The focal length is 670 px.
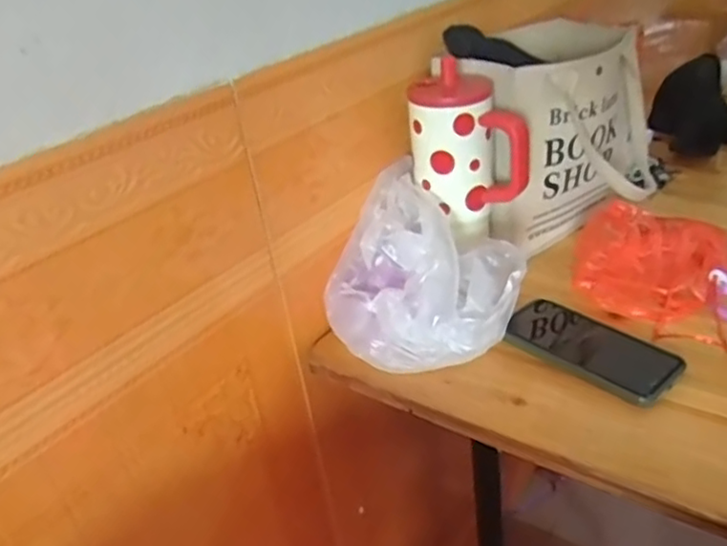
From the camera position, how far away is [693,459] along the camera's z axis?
0.494 meters

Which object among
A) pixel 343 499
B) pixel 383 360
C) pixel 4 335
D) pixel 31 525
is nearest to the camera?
pixel 4 335

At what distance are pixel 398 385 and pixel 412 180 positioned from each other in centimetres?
22.2

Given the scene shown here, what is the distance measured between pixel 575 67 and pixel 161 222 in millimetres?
431

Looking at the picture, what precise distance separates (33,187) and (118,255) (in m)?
0.077

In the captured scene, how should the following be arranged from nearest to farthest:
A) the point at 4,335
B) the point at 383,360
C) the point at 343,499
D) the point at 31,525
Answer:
1. the point at 4,335
2. the point at 31,525
3. the point at 383,360
4. the point at 343,499

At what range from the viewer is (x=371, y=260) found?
0.687m

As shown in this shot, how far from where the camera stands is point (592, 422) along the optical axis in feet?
1.772

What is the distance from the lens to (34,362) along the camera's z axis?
46.7cm

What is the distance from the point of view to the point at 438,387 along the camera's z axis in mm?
608

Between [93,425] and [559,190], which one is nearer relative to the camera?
[93,425]

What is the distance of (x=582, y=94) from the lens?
694 mm

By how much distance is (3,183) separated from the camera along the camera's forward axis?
43.1 centimetres

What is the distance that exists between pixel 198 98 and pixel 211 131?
1.10 inches

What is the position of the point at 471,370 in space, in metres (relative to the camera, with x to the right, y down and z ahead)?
(0.102, 0.092, 0.624)

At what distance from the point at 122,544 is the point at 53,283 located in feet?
0.769

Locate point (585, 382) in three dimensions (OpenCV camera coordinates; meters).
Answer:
(0.195, 0.097, 0.573)

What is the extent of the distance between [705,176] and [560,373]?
488 millimetres

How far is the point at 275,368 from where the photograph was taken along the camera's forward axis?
0.667 meters

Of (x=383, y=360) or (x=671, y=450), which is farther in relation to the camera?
(x=383, y=360)

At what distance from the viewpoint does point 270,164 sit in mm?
611

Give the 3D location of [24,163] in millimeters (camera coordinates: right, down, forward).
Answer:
(-211, -68, 438)
